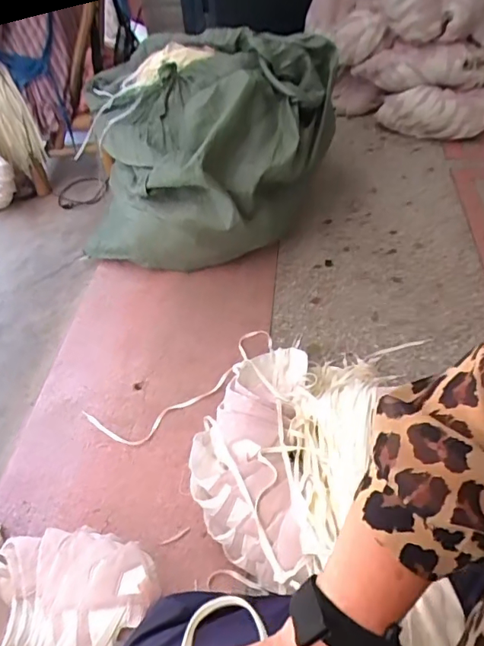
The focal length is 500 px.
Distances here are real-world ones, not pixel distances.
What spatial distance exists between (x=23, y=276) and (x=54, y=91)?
0.56 meters

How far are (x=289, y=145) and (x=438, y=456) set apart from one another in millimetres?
1002

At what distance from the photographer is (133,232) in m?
1.29

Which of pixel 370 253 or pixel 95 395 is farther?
pixel 370 253

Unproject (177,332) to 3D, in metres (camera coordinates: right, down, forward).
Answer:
(-0.159, 0.024, 1.236)

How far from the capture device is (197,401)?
1073 millimetres

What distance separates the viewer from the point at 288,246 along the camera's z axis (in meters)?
1.42

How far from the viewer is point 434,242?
1416mm

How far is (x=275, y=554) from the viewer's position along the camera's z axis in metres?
0.72

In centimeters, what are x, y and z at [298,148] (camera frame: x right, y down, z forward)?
(13.3, -40.9, 116.9)

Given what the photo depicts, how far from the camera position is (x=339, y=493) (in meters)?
0.71

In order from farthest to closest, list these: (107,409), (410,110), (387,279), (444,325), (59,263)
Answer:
(410,110), (59,263), (387,279), (444,325), (107,409)

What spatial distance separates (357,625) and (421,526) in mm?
68

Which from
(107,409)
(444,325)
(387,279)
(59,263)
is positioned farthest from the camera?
(59,263)

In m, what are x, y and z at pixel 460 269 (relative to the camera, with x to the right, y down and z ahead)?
(0.583, -0.144, 1.335)

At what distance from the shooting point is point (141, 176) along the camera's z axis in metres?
1.11

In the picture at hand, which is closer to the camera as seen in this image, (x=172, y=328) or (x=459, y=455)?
(x=459, y=455)

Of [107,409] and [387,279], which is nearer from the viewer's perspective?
[107,409]

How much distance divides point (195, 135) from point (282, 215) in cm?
34.2

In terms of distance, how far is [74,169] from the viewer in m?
1.74

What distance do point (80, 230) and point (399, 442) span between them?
1.56m

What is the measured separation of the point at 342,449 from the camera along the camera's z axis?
2.626 ft

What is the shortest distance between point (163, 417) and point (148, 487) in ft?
0.52
